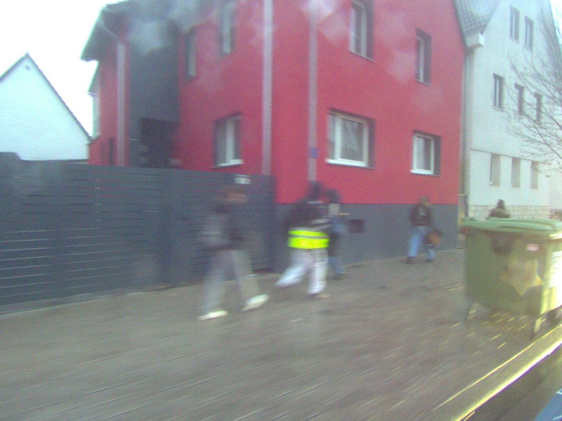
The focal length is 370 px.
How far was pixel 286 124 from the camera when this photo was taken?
289 inches

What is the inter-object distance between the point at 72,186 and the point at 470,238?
5362 millimetres

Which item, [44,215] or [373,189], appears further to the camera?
[373,189]

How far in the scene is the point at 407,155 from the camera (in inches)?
409

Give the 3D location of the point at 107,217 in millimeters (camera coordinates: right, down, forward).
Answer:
(-2495, 97, 5289)

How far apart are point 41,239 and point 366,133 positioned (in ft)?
24.4

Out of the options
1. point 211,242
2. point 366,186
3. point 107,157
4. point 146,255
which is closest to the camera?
point 211,242

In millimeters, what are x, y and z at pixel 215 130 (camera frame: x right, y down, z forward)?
(-1734, -2037, 9754)

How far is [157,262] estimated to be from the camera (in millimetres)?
5814

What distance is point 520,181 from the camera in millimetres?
16077

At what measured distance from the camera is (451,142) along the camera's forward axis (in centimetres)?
1204

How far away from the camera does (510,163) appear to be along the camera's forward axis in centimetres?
1515

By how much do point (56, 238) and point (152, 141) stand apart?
25.1 ft

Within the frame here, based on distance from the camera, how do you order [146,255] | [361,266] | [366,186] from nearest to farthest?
[146,255]
[361,266]
[366,186]

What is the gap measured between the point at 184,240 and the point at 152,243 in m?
0.55

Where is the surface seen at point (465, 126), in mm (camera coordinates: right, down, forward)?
(6581, -2881, 13513)

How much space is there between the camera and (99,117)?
1434 centimetres

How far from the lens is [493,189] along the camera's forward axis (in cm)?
1434

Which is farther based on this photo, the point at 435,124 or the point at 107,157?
the point at 107,157

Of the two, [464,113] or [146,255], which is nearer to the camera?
[146,255]

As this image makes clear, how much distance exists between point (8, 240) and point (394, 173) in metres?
8.49

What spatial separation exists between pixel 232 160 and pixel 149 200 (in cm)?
387

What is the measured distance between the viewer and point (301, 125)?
766 centimetres
